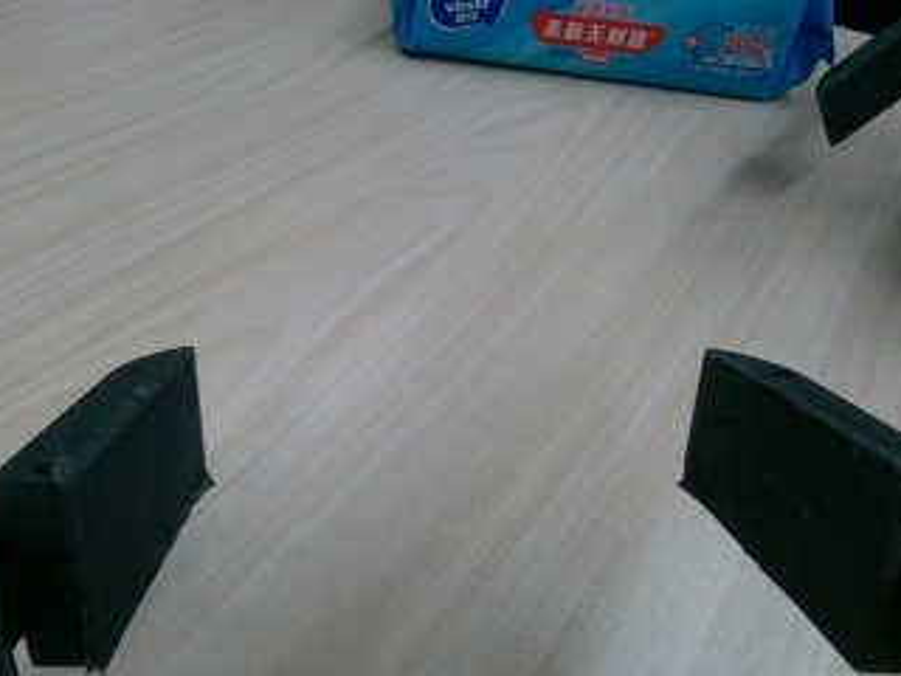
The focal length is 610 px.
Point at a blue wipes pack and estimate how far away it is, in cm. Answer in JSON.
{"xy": [727, 49], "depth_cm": 28.0}
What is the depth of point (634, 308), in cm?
19.4
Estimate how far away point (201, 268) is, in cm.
19.6
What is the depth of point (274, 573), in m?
0.132
